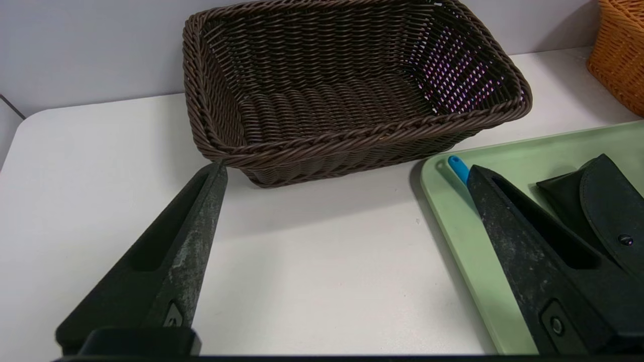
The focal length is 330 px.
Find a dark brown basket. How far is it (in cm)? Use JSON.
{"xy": [340, 87], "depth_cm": 41.1}
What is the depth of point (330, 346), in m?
0.260
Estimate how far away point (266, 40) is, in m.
0.360
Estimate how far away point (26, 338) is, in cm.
25.6
